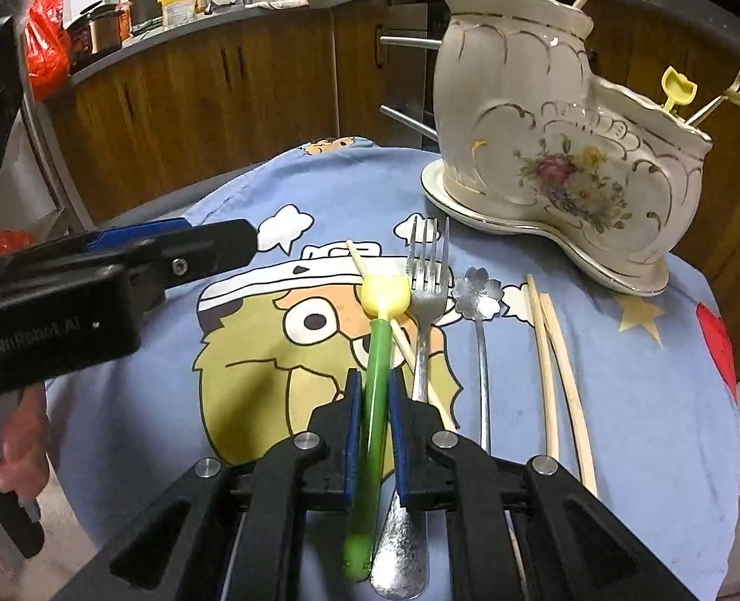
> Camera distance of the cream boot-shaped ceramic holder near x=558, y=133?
Approx. 119 mm
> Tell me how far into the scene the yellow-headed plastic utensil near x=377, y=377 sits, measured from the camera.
Approx. 120 mm
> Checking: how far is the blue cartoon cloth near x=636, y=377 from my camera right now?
Approx. 120 mm
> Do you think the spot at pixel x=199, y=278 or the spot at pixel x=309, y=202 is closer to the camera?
The spot at pixel x=199, y=278
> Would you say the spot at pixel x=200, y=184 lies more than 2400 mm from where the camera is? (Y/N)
N
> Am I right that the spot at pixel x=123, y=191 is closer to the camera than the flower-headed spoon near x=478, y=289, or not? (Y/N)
N
